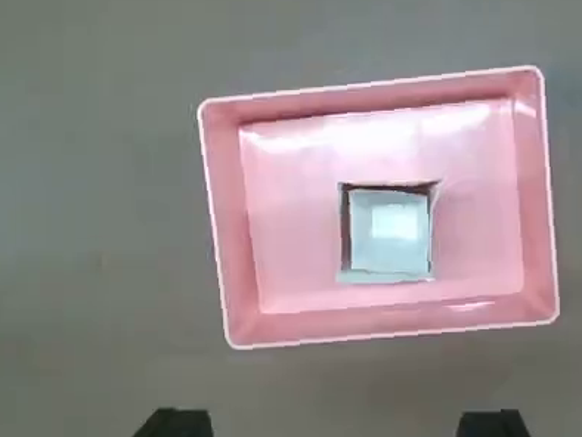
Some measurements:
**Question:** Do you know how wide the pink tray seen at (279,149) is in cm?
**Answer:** 32.2 cm

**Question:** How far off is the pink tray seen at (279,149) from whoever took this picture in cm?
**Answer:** 63.0 cm

